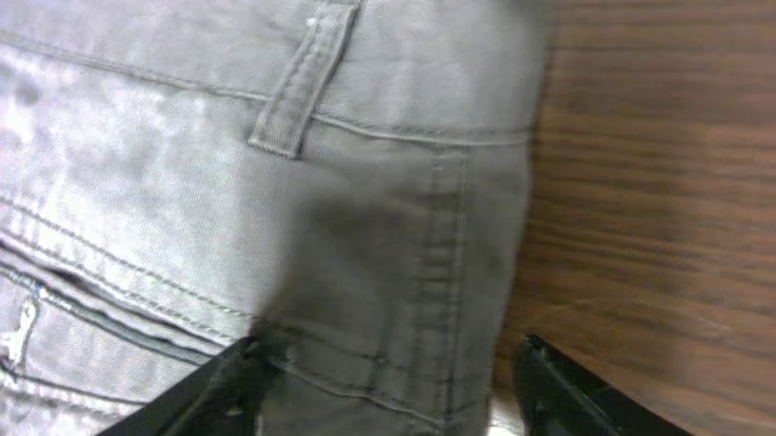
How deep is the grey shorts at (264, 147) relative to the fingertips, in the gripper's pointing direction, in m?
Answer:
0.039m.
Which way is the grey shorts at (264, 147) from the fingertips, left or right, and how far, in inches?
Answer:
Left by 1.4in.
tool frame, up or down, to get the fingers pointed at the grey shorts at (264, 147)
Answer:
Up.
